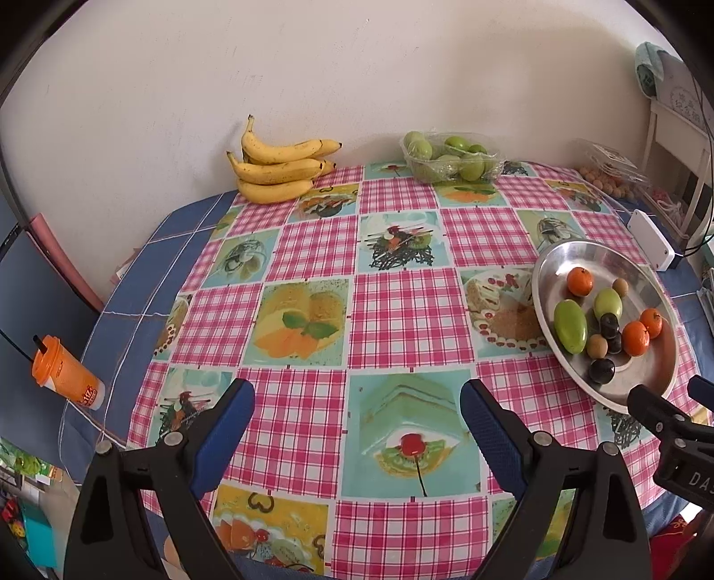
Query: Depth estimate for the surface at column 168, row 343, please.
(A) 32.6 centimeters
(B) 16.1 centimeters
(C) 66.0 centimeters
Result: A
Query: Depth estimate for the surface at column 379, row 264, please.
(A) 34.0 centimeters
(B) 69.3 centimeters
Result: A
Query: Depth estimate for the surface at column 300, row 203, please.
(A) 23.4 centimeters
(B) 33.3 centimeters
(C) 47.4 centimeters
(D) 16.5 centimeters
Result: C
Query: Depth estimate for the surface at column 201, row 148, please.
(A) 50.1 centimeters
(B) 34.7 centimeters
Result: A
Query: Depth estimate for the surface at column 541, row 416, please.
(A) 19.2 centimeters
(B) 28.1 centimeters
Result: A
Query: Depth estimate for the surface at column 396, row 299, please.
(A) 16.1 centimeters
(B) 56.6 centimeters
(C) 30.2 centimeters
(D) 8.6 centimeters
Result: C
